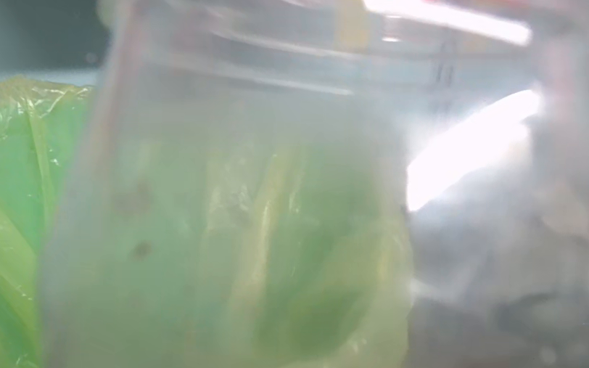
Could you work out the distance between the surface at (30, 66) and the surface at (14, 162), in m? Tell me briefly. distance from the surface at (30, 66) to the surface at (14, 162) is roughly 0.30 metres
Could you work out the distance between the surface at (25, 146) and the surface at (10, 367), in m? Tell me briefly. distance from the surface at (25, 146) to the surface at (10, 367) is roughly 0.11 metres
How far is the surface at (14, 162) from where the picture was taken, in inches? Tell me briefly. The distance from the camera to the surface at (14, 162) is 10 inches.
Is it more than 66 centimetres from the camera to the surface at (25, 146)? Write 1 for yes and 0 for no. 0
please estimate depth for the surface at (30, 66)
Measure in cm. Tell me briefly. In camera coordinates, the surface at (30, 66) has a depth of 52 centimetres.
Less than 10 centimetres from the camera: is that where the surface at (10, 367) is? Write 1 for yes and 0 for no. 0
